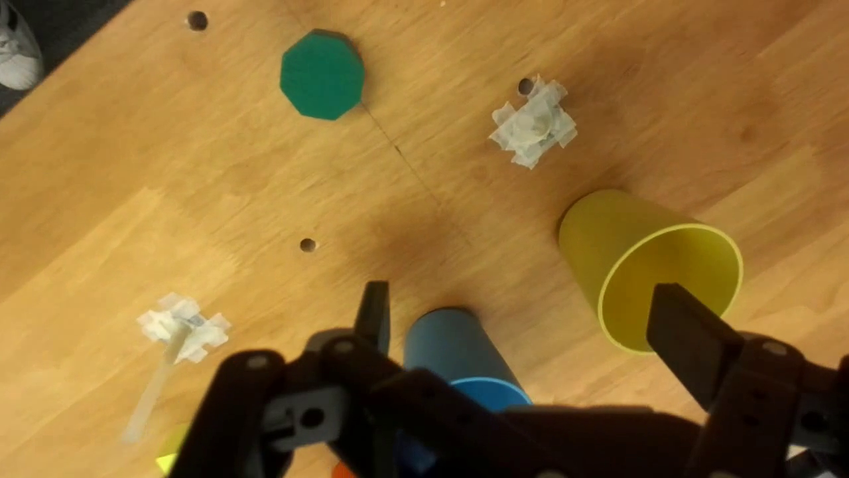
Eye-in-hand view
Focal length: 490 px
In the camera view, does sliding the green block seen at column 322, row 75 toward the yellow cup seen at column 635, row 246 mean moving it right or left? Format: JSON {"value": "right"}
A hand reaching in from which edge of the photo is less likely to knock the yellow cup seen at column 635, row 246, left or right? Format: JSON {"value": "left"}
